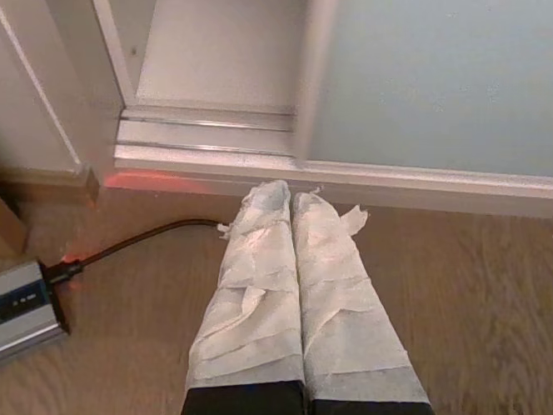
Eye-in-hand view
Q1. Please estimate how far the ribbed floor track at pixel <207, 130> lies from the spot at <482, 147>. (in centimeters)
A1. 37 cm or so.

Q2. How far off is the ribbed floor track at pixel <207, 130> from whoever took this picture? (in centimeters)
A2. 77 cm from the camera.

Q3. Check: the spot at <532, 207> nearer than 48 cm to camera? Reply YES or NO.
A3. NO.

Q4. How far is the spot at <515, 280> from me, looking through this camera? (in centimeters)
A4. Roughly 78 cm from the viewpoint.

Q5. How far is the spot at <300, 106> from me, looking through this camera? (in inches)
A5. 26 in or so.

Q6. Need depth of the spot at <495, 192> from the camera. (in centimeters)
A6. Its depth is about 78 cm.

